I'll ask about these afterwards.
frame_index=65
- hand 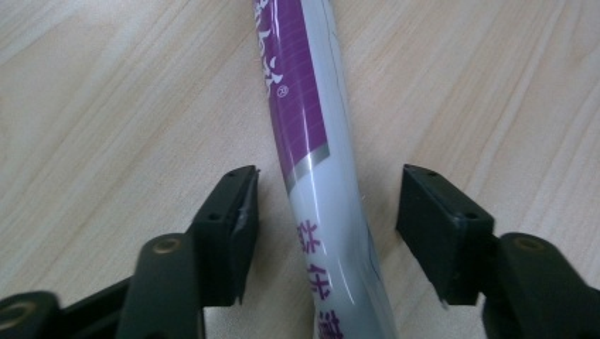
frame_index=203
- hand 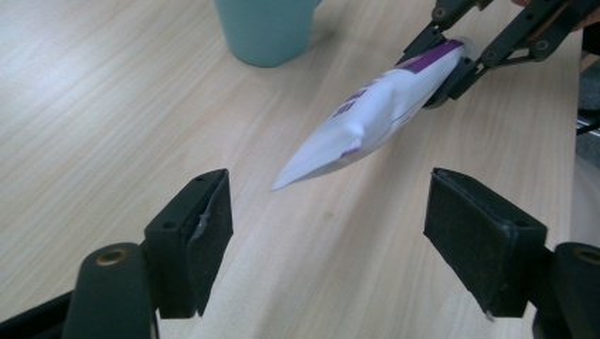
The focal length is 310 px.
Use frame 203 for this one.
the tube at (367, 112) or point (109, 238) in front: the tube at (367, 112)
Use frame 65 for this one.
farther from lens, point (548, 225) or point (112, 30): point (112, 30)
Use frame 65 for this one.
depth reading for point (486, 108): 4.7 in
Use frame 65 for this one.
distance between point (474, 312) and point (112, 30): 6.9 in
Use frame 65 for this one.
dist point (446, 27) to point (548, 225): 3.4 in
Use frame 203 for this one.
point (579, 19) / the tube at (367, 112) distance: 5.2 in
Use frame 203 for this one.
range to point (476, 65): 6.7 in
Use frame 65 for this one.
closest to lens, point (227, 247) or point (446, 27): point (227, 247)
